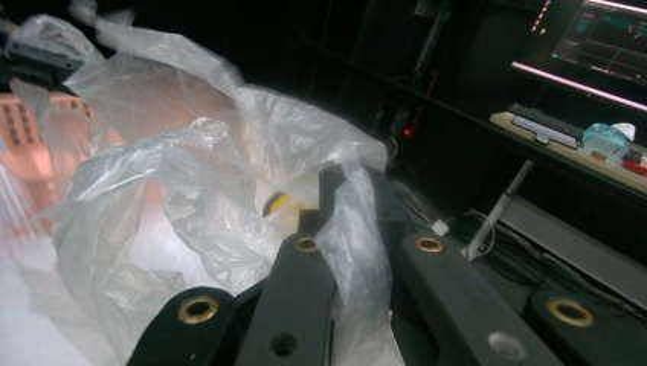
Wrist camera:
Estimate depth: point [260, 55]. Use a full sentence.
From the lens, point [260, 55] is about 150 centimeters away.
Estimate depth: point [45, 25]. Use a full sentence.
From the lens, point [45, 25] is about 20 centimeters away.
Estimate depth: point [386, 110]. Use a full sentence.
From the lens, point [386, 110] is about 188 centimeters away.
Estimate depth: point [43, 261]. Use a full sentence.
From the lens, point [43, 261] is about 34 centimeters away.
